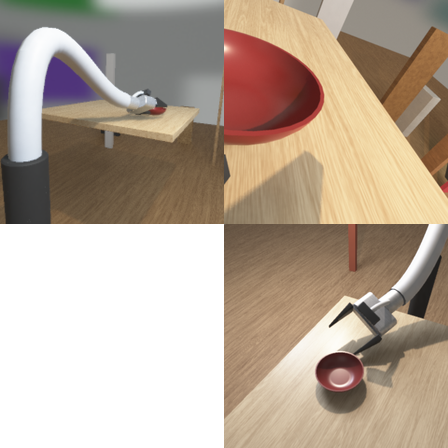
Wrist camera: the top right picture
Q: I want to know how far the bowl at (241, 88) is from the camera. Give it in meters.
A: 0.158 meters
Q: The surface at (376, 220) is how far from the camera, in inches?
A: 4.9 inches
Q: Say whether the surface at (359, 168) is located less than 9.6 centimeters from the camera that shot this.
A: no
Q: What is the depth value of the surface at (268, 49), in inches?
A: 6.9 inches
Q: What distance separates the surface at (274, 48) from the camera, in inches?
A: 6.9 inches
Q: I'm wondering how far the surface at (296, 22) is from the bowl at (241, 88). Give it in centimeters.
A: 26.7 centimeters
